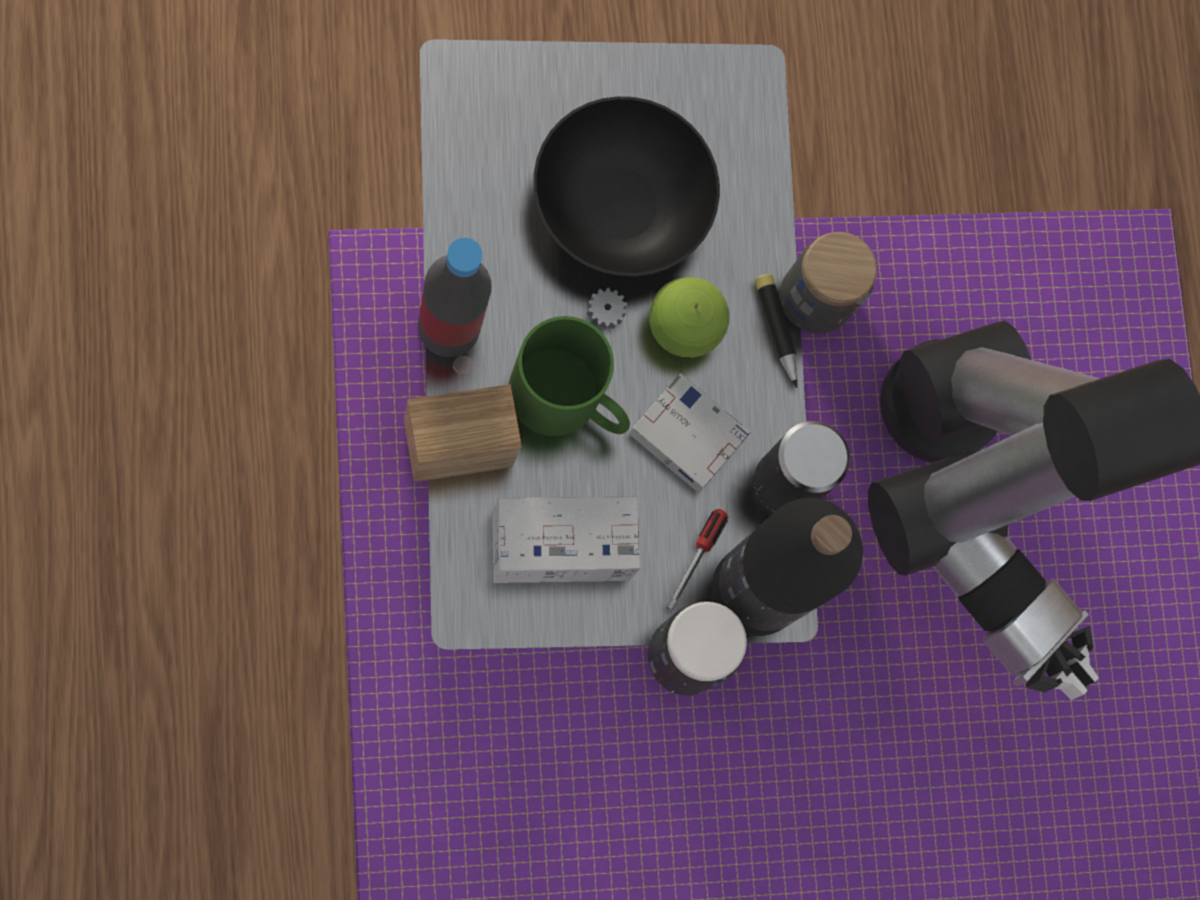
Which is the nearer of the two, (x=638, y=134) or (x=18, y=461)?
(x=638, y=134)

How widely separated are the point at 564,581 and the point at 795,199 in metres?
1.224

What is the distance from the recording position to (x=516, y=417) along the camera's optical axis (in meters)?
2.030

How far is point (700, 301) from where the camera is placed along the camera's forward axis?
200.4cm

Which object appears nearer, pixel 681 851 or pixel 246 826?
pixel 681 851

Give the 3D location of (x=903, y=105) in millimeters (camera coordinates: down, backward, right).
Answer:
(-503, -3132, 443)

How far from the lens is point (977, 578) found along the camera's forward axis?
6.276 feet

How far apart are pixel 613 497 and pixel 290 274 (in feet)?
3.735

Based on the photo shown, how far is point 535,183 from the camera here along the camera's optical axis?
202.1 cm

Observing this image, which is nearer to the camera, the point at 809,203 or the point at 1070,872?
the point at 1070,872

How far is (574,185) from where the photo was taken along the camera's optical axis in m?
2.080

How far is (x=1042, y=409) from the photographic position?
1.762 m

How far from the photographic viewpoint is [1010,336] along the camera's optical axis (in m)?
1.965

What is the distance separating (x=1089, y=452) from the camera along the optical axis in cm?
165.3

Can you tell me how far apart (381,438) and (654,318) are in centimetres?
28.0

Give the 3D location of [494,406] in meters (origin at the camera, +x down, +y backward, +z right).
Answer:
(-0.039, -1.936, -0.095)

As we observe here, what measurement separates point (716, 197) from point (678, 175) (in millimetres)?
61
